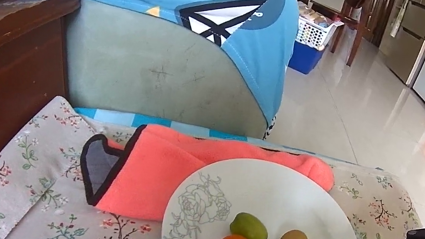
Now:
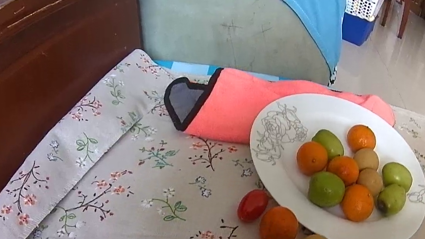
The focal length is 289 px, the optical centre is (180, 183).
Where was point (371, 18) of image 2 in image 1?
[320, 47]
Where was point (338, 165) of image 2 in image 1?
out of view
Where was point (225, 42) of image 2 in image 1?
[154, 89]
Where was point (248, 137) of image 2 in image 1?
[162, 217]
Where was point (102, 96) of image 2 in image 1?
[13, 159]
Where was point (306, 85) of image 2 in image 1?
[236, 147]
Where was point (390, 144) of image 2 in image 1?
[324, 218]
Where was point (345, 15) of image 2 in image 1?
[294, 43]
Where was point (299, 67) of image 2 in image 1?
[232, 119]
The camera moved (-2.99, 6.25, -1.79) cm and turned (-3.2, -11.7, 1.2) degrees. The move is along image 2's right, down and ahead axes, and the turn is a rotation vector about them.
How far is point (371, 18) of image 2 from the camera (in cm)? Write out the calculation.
Same point in image 1: (320, 47)
Lens distortion: too large to triangulate
Depth by eye ≈ 118.2 cm
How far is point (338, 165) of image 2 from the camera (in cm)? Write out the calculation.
Same point in image 1: out of view, so can't triangulate
Depth by eye ≈ 22.7 cm
